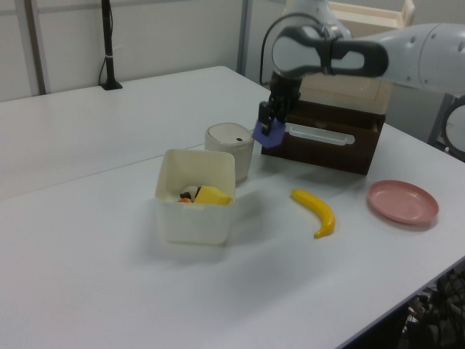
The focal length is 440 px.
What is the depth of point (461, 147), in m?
0.632
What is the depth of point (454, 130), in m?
0.631
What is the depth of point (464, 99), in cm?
63.0
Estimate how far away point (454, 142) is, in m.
0.639
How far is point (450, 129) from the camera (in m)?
0.639
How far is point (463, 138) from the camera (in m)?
0.621
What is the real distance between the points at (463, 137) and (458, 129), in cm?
1.2
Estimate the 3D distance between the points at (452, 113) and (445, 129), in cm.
2.5
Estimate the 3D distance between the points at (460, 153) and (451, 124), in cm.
4.4
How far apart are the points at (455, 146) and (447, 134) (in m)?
0.022
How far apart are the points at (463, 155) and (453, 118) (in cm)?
5.6
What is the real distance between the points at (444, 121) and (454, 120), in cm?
2.9
